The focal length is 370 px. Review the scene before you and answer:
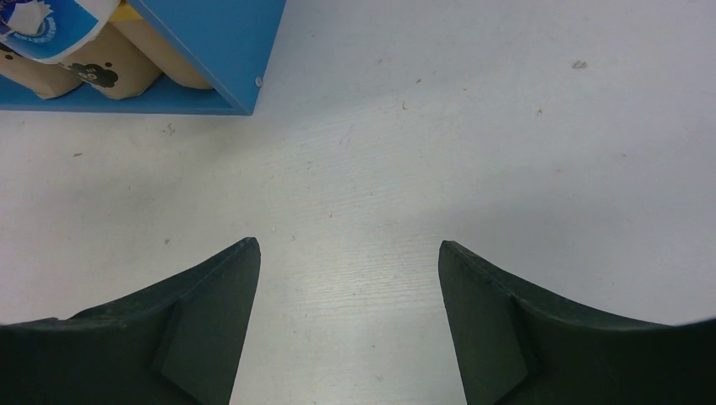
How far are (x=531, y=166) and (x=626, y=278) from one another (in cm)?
9.9

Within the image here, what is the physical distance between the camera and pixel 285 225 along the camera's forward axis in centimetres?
32.2

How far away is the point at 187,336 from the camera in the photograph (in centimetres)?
8.4

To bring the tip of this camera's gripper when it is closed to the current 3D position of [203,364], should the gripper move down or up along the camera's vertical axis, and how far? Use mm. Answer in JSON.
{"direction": "down", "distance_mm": 24}

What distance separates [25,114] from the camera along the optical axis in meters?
0.472

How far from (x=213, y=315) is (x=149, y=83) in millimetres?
390

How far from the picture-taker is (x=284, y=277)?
1.006 feet

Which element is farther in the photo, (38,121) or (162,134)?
(38,121)

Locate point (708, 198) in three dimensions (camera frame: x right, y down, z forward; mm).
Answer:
(239, -2, 245)

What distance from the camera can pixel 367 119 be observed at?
13.18 inches

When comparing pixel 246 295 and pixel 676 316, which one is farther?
pixel 676 316

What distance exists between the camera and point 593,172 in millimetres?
269

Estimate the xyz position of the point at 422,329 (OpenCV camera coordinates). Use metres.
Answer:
(0.049, 0.093, 0.266)

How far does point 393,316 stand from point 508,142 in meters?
0.165

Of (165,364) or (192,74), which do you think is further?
(192,74)

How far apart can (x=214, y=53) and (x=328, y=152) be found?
127 millimetres

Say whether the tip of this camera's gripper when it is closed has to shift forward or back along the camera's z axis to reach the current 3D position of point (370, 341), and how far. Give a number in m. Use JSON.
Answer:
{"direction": "forward", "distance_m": 0.123}

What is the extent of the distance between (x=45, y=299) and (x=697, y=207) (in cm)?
56.7

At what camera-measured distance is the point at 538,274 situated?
25.7 centimetres

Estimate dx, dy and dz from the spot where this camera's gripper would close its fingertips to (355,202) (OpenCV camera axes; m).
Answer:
(0.004, -0.017, 0.162)

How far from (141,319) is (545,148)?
294 millimetres

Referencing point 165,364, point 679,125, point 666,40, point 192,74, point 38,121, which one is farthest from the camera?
point 38,121

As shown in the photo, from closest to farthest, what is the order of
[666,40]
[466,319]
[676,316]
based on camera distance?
1. [466,319]
2. [676,316]
3. [666,40]

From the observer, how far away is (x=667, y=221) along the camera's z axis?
0.809 ft

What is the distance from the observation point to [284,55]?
0.387 m

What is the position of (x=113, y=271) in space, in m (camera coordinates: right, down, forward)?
(-0.237, 0.068, 0.355)

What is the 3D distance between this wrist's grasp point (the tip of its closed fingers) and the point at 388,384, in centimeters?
16.0
